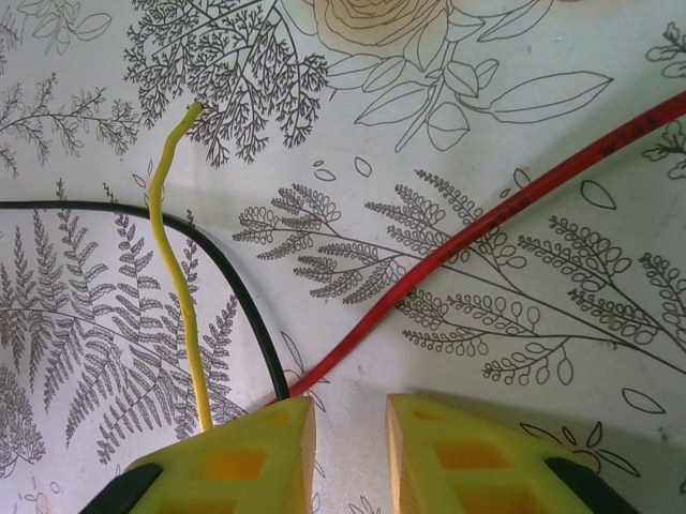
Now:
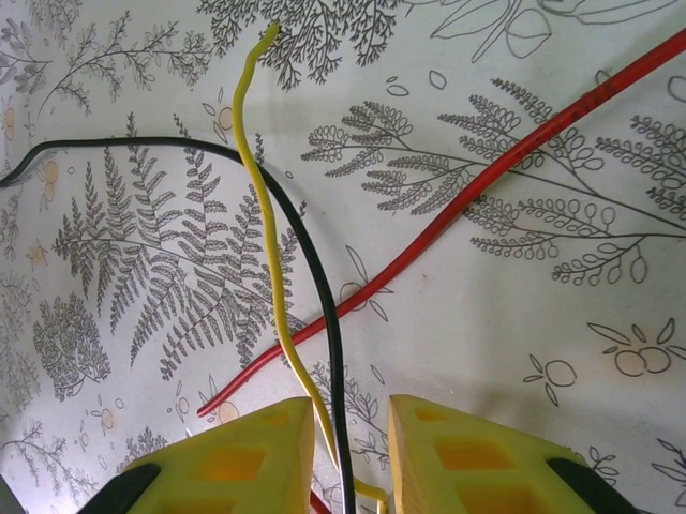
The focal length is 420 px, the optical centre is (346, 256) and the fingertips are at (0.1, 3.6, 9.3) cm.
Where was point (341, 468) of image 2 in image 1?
out of view
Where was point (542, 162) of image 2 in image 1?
[468, 257]
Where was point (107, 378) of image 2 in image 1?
[42, 459]
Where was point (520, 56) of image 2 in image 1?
[441, 148]
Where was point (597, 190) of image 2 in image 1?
[522, 288]
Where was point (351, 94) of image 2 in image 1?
[279, 176]
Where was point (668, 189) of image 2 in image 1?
[587, 291]
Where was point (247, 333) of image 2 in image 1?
[185, 417]
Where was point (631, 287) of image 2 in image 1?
[559, 388]
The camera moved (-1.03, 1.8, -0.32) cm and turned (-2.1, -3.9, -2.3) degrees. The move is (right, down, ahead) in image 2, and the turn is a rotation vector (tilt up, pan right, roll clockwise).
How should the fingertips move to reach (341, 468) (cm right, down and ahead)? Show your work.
Match in image 1: out of view, so can't triangulate
Depth ~ 10.6 cm
Right of the camera = (x - centre x) * depth / focal length = (341 - 346) * 10.6 / 420 = -0.1 cm
Down from the camera = (y - centre y) * depth / focal length = (468 - 256) * 10.6 / 420 = 5.4 cm
From the fingertips = (right, down, depth) - fingertips = (-0.1, 5.4, 10.6) - (0.1, 3.6, 9.3) = (-0.2, 1.8, 1.3) cm
Would the fingertips close on that exact spot? no
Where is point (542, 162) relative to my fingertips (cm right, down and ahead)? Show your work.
Match in image 1: (468, 257)
Lens distortion: small
Without the rotation = (468, 257) rotated by (2.1, 3.9, 2.3) degrees = (500, 247)
Parallax in y = 247 - 162 = 85 px
Pixels from centre = 247 - 256 = -9 px
Depth = (focal length * move down - pixels from centre * move ahead) / parallax = (420 * 1.8 - (-9) * (-0.32)) / 85 = (756 - 2.88) / 85 = 753.12 / 85 = 8.9 cm
Right of the camera = (x - centre x) * depth / focal length = (542 - 346) * 8.9 / 420 = 4.2 cm
Down from the camera = (y - centre y) * depth / focal length = (162 - 256) * 8.9 / 420 = -2.0 cm
From the fingertips = (right, down, depth) - fingertips = (4.2, -2.0, 8.9) - (0.1, 3.6, 9.3) = (4.1, -5.6, -0.4) cm
Would the fingertips close on that exact spot? no
